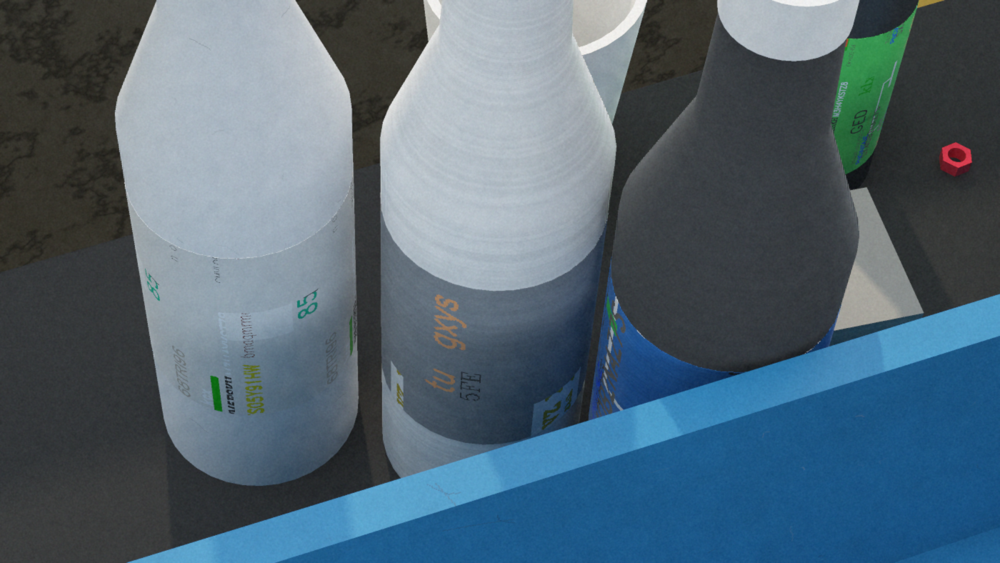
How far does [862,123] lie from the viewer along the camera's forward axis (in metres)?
0.670

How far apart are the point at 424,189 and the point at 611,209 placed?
0.190 meters

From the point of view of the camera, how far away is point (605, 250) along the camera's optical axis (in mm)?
686

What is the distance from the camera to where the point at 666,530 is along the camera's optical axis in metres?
0.544

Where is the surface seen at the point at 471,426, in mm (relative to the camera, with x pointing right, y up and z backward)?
(-8, -41, -587)

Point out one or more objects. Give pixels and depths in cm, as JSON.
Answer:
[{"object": "nut", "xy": [957, 153], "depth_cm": 71.4}]

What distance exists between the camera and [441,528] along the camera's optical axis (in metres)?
0.497

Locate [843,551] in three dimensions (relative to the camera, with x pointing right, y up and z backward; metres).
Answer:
(0.098, -0.077, -0.599)

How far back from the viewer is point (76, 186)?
3.474ft

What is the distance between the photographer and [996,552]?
62.3 centimetres

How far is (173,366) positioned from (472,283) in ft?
0.349

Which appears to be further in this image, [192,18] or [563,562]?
[563,562]

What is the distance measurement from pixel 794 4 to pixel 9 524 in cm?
30.3

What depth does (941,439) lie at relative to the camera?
56.2cm

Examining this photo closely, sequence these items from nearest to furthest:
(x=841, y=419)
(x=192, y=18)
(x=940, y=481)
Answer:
(x=192, y=18) < (x=841, y=419) < (x=940, y=481)

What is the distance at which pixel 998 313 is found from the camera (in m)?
0.530

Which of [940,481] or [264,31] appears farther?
[940,481]

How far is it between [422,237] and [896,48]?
0.642ft
